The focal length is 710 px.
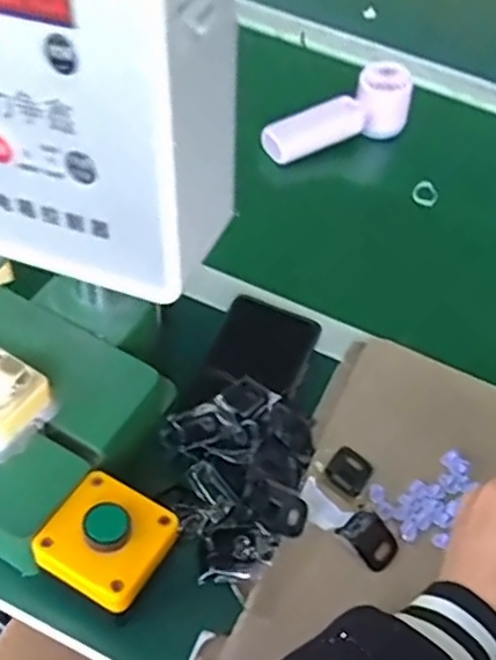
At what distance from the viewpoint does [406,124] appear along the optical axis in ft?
2.65

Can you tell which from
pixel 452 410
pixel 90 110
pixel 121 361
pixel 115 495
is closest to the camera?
pixel 90 110

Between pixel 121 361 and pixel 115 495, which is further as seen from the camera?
pixel 121 361

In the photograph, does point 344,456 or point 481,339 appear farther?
point 481,339

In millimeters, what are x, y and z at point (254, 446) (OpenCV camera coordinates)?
(5, 84, 504)

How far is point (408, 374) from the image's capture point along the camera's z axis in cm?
58.2

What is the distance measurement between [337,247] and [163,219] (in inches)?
26.47

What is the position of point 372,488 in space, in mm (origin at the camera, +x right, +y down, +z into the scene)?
(90, 115, 509)

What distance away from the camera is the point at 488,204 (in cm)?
75.1

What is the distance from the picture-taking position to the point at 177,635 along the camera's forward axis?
0.43 metres

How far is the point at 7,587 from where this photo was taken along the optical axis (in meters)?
0.43

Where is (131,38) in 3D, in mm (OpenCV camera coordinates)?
(-28, -68, 182)

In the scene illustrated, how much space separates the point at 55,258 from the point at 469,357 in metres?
0.68

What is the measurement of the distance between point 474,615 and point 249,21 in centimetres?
76.8

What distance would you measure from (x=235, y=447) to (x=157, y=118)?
338mm

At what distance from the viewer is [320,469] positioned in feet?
1.61

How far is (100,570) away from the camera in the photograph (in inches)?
15.67

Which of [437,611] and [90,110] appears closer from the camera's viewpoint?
[90,110]

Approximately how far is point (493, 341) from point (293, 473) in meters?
0.40

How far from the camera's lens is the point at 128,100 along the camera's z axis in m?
0.19

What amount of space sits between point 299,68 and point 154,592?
2.274ft

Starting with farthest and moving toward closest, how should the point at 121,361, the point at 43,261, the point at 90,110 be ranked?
the point at 121,361, the point at 43,261, the point at 90,110

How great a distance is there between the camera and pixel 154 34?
179 mm
